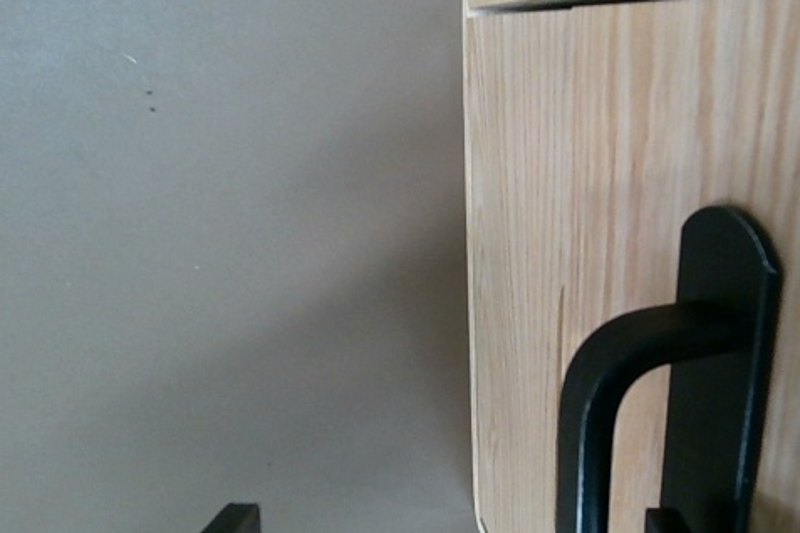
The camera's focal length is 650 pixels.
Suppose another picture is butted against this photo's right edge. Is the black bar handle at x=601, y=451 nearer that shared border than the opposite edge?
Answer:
Yes
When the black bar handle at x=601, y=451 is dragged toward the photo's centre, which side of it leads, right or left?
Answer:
Left
